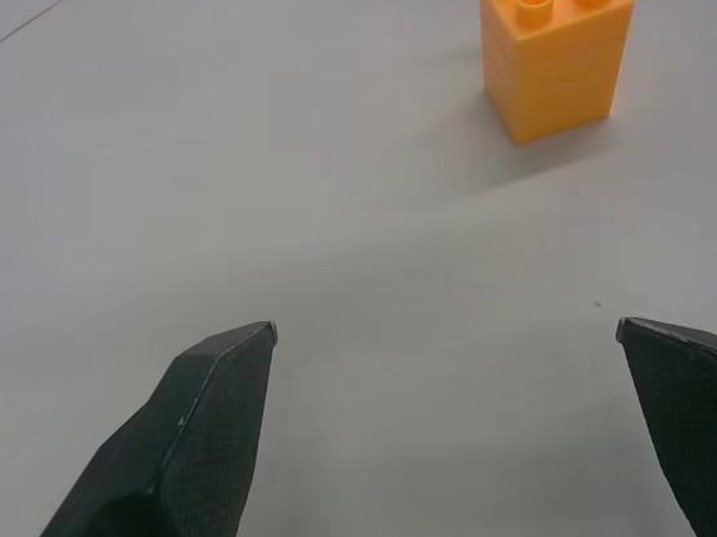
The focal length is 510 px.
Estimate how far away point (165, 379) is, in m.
0.070
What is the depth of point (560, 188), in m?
0.139
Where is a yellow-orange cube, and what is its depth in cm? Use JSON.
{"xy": [557, 57], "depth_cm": 13.0}
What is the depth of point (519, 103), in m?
0.141
